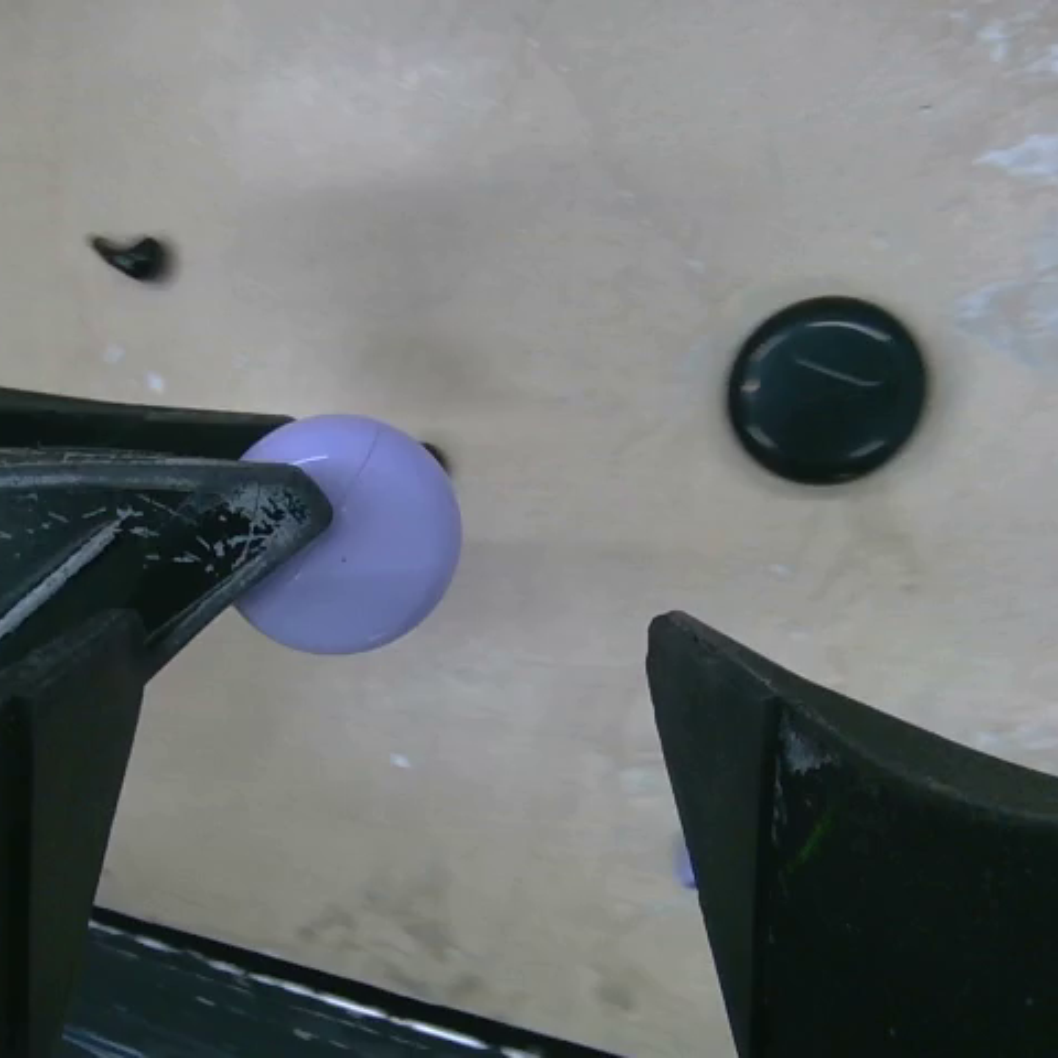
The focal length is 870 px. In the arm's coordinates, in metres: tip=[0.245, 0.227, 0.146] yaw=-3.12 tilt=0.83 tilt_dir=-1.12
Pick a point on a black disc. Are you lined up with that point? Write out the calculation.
Black disc: at (827, 384)
Where the gripper would land, going straight down: (450, 602)
Gap right in the image ≈ 0.067 m
Gap up in the image ≈ 0.044 m
Image right, in the arm's axes = (cos(yaw), sin(yaw)) = (cos(-3.12), sin(-3.12)) = (-1.000, -0.022)
Image up, in the arm's axes = (-sin(yaw), cos(yaw)) = (0.022, -1.000)
Move = gap right × image right + gap up × image up = 0.067 × (-1.000, -0.022) + 0.044 × (0.022, -1.000) = (-0.066, -0.045) m
Target = tip + move = (0.245, 0.227) + (-0.066, -0.045) = (0.179, 0.182) m
Length of the move = √((-0.066)² + (-0.045)²) = 0.080 m
Lined up (within 0.02 m)? 0.080 ≥ 0.02, so no
